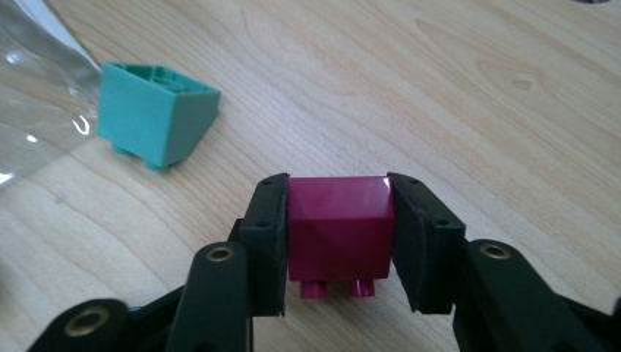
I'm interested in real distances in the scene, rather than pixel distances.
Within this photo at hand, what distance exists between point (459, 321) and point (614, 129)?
0.478ft

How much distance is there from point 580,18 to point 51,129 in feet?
0.897

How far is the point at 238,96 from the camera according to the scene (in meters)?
0.148

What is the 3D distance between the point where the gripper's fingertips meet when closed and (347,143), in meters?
0.036

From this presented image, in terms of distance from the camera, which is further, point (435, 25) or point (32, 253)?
point (435, 25)

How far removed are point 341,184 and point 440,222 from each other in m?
0.027

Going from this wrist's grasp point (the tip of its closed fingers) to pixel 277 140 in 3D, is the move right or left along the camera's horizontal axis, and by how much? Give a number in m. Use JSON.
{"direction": "left", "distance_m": 0.023}

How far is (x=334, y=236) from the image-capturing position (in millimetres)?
82

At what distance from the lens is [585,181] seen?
138 mm

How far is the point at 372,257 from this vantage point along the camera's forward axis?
0.279 ft

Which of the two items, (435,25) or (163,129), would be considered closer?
(163,129)

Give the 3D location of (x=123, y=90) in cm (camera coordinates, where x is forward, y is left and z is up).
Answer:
(11.4, 6.7, 3.1)

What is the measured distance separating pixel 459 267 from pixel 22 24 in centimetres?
13.5

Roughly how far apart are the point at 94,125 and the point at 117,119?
1.22 inches

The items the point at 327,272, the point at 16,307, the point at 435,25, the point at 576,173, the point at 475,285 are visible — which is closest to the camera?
the point at 475,285

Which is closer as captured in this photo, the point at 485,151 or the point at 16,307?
the point at 16,307

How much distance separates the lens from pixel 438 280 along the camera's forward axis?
7.1cm

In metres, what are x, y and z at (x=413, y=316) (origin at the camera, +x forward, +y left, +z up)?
(0.115, -0.038, -0.051)

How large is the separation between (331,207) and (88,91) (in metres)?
0.112

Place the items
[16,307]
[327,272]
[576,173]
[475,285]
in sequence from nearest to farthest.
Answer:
1. [475,285]
2. [327,272]
3. [16,307]
4. [576,173]

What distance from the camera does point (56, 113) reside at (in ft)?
0.460

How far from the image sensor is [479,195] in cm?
13.4

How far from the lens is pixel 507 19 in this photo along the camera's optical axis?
17.3 cm

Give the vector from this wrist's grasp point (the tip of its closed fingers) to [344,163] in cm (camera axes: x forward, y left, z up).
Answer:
(2.4, -0.6, 1.2)

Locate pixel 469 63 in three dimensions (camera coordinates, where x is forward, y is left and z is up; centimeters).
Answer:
(16.0, -8.1, 5.7)

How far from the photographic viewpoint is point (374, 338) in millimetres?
112

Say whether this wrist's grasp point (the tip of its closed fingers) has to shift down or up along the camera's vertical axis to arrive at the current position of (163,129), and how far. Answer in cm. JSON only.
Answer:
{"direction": "up", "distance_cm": 2.3}
